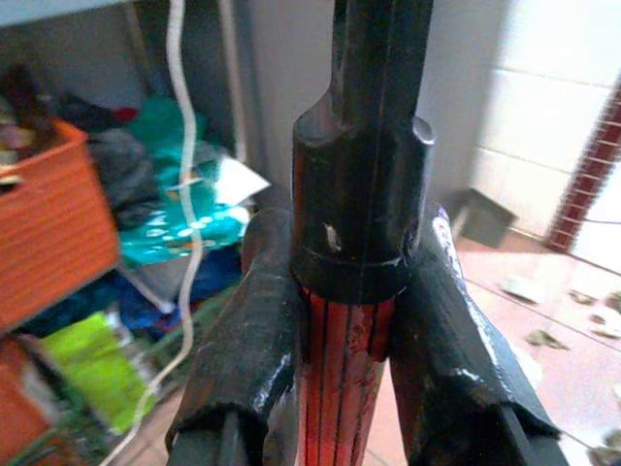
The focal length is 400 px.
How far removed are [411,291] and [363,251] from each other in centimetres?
1.3

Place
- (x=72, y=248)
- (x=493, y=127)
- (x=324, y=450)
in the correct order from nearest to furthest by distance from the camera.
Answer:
(x=324, y=450)
(x=72, y=248)
(x=493, y=127)

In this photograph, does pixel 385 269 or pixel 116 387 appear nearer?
pixel 385 269

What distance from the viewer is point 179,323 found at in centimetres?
79.4

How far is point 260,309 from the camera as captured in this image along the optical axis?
0.06 m

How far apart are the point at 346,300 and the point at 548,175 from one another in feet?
4.23

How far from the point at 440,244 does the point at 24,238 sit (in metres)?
0.58

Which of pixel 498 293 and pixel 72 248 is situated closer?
pixel 72 248

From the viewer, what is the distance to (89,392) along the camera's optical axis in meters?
0.74

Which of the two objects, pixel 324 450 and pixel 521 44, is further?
pixel 521 44

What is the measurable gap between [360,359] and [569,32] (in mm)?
1165

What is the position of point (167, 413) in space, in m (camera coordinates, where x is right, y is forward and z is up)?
(-0.335, 0.910, -0.418)

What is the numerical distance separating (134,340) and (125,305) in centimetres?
7.4

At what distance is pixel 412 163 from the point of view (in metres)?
0.06

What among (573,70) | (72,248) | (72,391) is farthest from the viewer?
(573,70)

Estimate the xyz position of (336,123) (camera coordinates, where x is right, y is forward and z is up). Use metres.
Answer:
(0.003, 0.059, 0.016)

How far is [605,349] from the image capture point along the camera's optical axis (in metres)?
0.99

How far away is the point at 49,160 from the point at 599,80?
3.769ft

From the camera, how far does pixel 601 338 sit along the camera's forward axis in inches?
39.85

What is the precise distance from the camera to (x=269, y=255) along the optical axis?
7.6 cm

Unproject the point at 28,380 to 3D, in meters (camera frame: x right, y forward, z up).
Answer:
(-0.462, 0.644, -0.242)

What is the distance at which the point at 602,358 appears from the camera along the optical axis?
3.186 ft

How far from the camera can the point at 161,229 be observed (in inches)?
26.13
